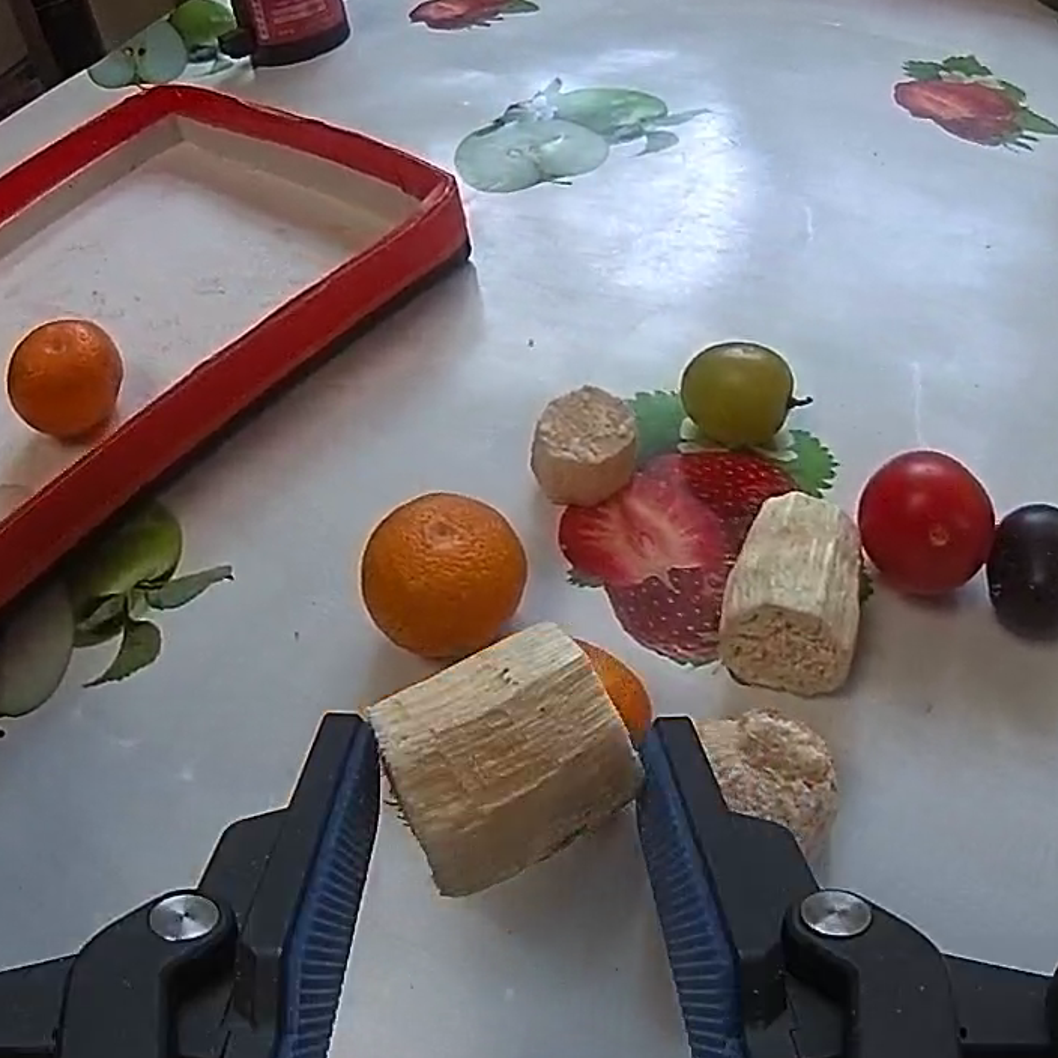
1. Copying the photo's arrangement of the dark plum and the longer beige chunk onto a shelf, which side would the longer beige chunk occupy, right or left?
Left.
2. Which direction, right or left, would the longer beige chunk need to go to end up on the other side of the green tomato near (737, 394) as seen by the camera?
Right.
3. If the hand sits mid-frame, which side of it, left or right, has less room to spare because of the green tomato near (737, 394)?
Right.
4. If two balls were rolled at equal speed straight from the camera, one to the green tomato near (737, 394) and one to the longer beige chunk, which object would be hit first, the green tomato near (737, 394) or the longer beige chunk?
The longer beige chunk.
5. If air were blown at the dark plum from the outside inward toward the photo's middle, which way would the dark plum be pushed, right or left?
Left.
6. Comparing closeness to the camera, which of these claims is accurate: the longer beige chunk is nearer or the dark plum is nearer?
The longer beige chunk is nearer.
